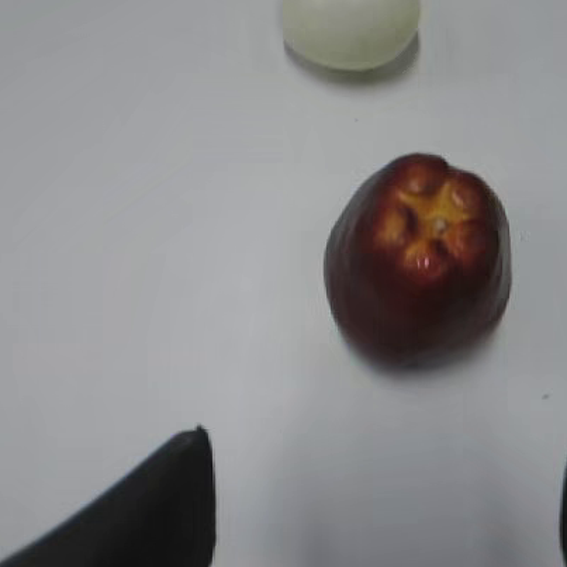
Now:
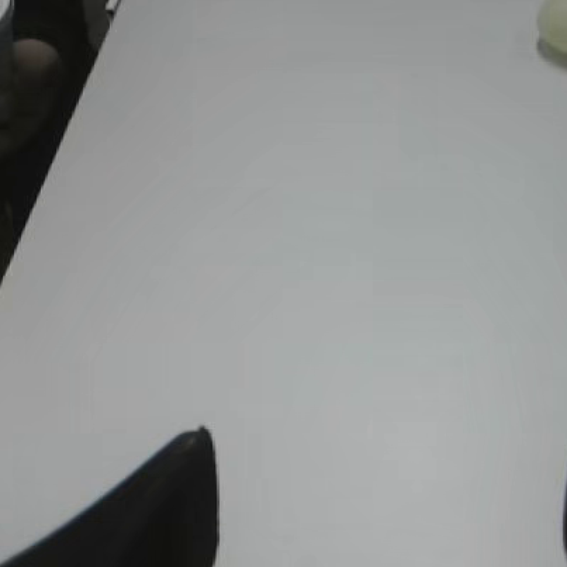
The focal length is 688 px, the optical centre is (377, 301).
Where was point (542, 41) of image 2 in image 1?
[292, 49]
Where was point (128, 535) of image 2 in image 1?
on the gripper
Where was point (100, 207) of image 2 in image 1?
out of view
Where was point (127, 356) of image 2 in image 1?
out of view
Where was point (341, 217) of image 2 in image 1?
[26, 384]
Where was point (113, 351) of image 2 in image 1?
out of view
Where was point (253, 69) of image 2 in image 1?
out of view
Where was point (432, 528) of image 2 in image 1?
out of view
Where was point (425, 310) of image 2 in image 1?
hidden
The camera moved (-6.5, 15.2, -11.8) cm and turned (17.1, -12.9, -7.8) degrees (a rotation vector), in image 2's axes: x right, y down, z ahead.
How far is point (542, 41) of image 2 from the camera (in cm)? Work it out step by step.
Match in image 1: (292, 49)
Lens distortion: small
Without the rotation = (292, 49) rotated by (-17.1, 12.9, 7.8) degrees = (468, 266)
Disparity in y = 266 − 41 = 225 px
Pixels from centre = 266 − 301 = -35 px
Depth = (focal length × move down − pixels from centre × move ahead) ÷ disparity = (688 × 15.2 − (-35) × (-11.8)) ÷ 225 = (10457.6 − 413) ÷ 225 = 10044.6 ÷ 225 = 44.6 cm
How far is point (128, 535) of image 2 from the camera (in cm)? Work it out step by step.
Match in image 1: it moves with the camera, so can't triangulate
Depth by eye ≈ 8.4 cm
